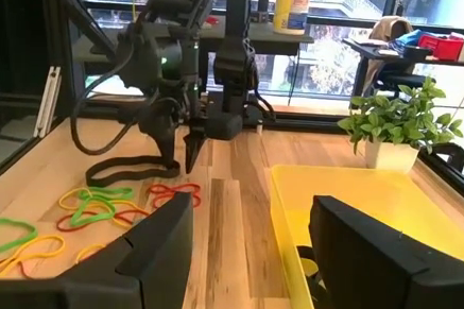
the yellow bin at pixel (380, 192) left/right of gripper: Right
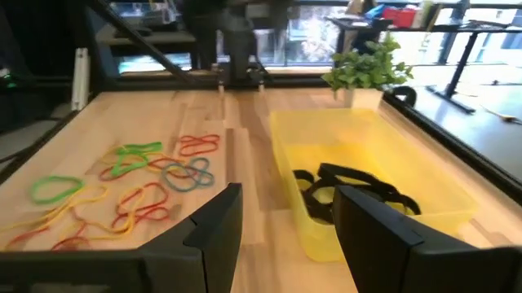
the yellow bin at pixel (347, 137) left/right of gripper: Right
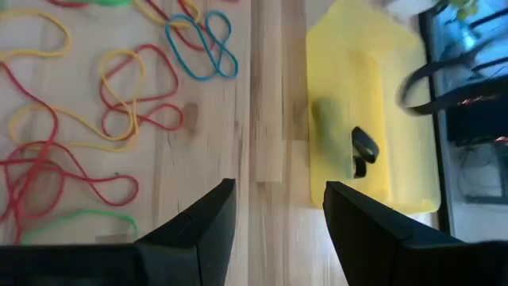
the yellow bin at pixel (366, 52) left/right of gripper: Right
